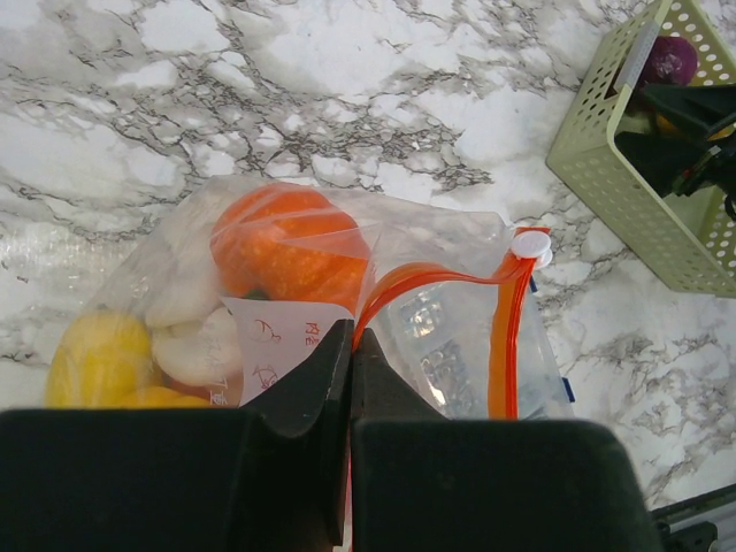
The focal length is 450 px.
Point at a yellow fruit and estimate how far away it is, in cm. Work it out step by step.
Location: (104, 361)
Endpoints: (53, 358), (151, 358)
Span in the image = 151 − 53 = 98 px
Real span ≈ 5.1 cm
Depth = focal length × real span / span in the image = 450 × 5.1 / 98 = 23.4 cm
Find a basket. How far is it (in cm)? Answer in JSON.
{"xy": [683, 238], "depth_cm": 45.9}
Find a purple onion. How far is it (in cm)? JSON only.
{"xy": [671, 63], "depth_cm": 46.3}
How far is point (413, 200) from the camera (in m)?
0.402
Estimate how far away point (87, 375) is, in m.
0.238
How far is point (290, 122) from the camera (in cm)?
35.3
